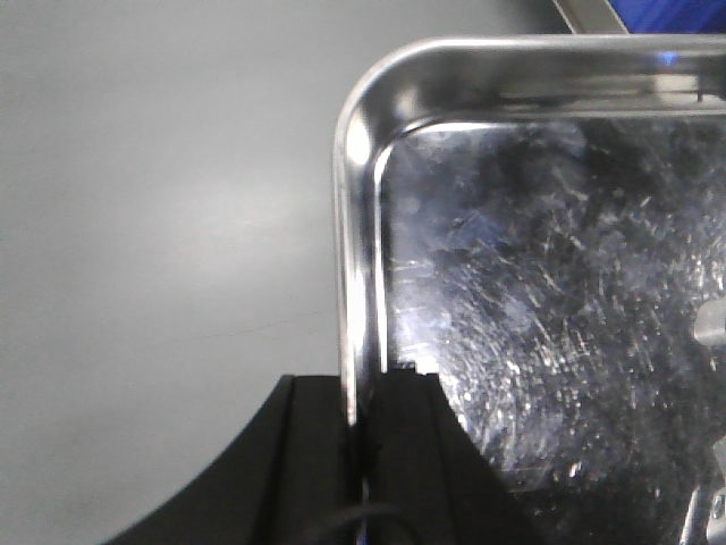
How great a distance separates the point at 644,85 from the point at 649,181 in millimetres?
26

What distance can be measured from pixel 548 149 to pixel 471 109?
0.078ft

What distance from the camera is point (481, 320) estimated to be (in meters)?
0.144

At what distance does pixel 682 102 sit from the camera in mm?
159

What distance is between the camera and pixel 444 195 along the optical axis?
148 millimetres

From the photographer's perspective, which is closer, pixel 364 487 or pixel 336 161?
pixel 364 487

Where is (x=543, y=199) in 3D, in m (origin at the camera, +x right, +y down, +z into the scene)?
(0.052, -0.013, 0.150)

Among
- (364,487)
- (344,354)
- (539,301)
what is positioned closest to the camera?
(364,487)

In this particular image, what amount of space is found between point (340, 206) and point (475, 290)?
42 millimetres

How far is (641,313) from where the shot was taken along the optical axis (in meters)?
0.153

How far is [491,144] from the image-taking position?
0.498 feet

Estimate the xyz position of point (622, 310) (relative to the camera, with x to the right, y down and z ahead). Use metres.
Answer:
(0.074, 0.017, 0.152)

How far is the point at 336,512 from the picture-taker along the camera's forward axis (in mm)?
75

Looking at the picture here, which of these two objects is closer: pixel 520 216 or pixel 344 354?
pixel 344 354

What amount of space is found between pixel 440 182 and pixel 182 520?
0.106m

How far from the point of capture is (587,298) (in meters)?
0.151

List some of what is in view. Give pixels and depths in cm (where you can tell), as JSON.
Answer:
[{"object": "grey floor", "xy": [159, 228]}, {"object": "tray", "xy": [545, 285], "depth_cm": 14.9}]

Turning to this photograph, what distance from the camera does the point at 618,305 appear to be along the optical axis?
15.2cm
